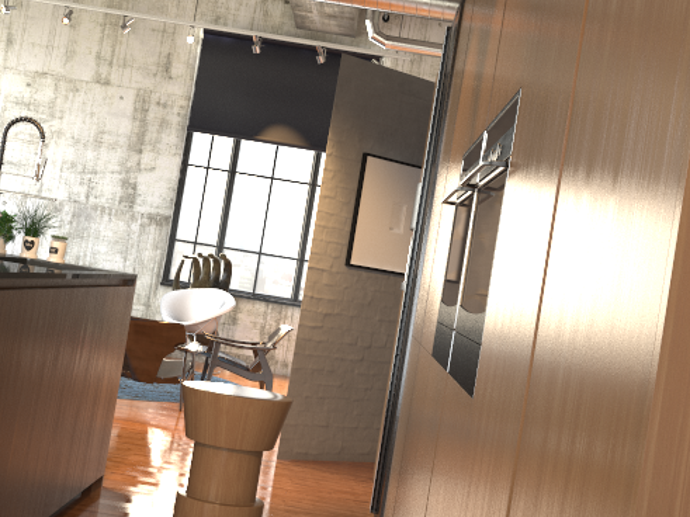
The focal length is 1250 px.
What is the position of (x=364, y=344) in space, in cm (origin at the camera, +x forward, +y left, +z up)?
(991, -16, -68)

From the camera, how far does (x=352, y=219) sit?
970 cm

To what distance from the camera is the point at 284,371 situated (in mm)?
16787

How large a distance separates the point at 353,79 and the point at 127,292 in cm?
319

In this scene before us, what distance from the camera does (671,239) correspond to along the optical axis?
4.47 feet

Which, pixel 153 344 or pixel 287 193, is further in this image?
pixel 287 193

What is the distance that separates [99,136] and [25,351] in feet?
39.7

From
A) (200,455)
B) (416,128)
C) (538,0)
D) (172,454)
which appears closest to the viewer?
(538,0)

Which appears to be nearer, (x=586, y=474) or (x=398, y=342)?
(x=586, y=474)

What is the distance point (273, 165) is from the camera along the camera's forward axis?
16.9 m

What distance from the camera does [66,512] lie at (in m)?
6.52

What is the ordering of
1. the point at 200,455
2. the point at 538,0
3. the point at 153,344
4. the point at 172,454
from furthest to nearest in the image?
the point at 153,344 → the point at 172,454 → the point at 200,455 → the point at 538,0

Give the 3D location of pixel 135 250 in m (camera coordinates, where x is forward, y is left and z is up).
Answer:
(16.84, 2.83, 0.11)

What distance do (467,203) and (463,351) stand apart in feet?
2.96

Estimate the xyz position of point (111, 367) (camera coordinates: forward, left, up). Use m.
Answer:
(7.04, 1.31, -0.61)

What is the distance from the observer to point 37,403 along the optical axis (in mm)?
5435

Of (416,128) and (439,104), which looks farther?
(416,128)

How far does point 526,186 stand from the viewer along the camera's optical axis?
2.72 meters

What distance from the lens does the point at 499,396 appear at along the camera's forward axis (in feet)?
8.57

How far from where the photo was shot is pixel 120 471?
7.91 meters

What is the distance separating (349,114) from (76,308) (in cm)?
413

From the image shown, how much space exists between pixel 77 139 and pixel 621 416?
16.0 metres

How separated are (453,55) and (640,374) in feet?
17.8
